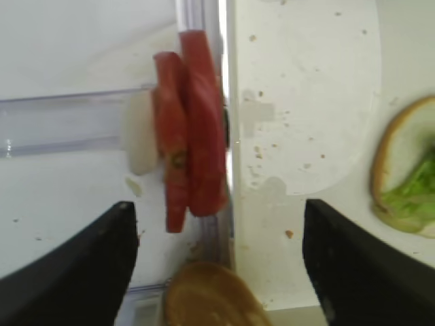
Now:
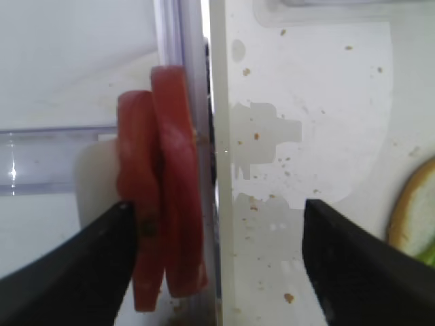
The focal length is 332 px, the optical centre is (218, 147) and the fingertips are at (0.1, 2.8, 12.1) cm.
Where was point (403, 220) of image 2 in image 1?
[385, 159]
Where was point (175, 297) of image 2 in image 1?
[199, 216]
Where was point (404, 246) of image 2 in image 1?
[386, 180]
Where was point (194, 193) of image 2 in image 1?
[217, 124]
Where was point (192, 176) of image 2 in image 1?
[215, 112]
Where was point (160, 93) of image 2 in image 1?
[189, 49]
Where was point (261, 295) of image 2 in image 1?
[265, 233]
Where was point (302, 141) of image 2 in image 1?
[299, 96]
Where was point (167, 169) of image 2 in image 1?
[194, 111]
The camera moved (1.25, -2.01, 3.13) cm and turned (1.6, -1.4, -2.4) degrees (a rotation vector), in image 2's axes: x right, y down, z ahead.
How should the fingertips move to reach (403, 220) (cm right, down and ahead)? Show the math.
Match in image 1: (385, 159)
Lens distortion: small
Corrected for the turn = (385, 159) rotated by (-1.6, 1.4, 2.4) degrees = (395, 176)
Shift in y = 176 - 220 = -44 px
Pixels from centre = 176 - 147 = 29 px
Depth = (focal length * move down - pixels from centre * move ahead) / shift = (332 * (-2.01) - 29 * 3.13) / (-44) = (-667.32 - 90.77) / (-44) = -758.09 / (-44) = 17.2 cm
Right of the camera = (x - centre x) * depth / focal length = (403 - 218) * 17.2 / 332 = 9.6 cm
Down from the camera = (y - centre y) * depth / focal length = (220 - 147) * 17.2 / 332 = 3.8 cm
Offset = (right, down, depth) - fingertips = (9.6, 3.8, 17.2) - (0.1, 2.8, 12.1) = (9.5, 1.0, 5.1) cm
Is that point where the fingertips would close? no
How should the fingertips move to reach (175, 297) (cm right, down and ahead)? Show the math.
Match in image 1: (199, 216)
Lens distortion: small
Corrected for the turn = (199, 216) rotated by (-1.6, 1.4, 2.4) degrees = (204, 225)
Shift in y = 225 - 297 = -72 px
Pixels from centre = 225 - 147 = 78 px
Depth = (focal length * move down - pixels from centre * move ahead) / shift = (332 * (-2.01) - 78 * 3.13) / (-72) = (-667.32 - 244.14) / (-72) = -911.46 / (-72) = 12.7 cm
Right of the camera = (x - centre x) * depth / focal length = (175 - 218) * 12.7 / 332 = -1.6 cm
Down from the camera = (y - centre y) * depth / focal length = (297 - 147) * 12.7 / 332 = 5.7 cm
Offset = (right, down, depth) - fingertips = (-1.6, 5.7, 12.7) - (0.1, 2.8, 12.1) = (-1.7, 2.9, 0.6) cm
Is that point where the fingertips would close? no
